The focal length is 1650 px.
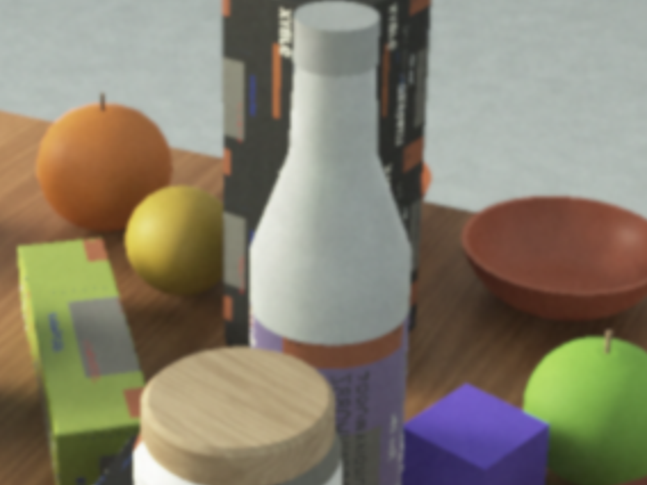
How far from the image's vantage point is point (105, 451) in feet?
2.291

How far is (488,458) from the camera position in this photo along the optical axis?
2.181ft

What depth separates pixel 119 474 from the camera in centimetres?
66.7

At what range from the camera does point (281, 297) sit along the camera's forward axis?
1.975 ft

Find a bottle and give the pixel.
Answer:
(340, 274)

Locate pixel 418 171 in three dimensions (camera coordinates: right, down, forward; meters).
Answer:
(0.046, -0.034, 0.793)

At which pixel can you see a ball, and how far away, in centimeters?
(178, 240), 82.9 centimeters

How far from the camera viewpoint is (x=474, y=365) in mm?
809

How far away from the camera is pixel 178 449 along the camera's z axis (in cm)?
48.4

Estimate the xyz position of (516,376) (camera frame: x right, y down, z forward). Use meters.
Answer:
(0.093, 0.065, 0.800)

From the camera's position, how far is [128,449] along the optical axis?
2.238 ft

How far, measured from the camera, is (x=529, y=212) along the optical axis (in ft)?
2.959
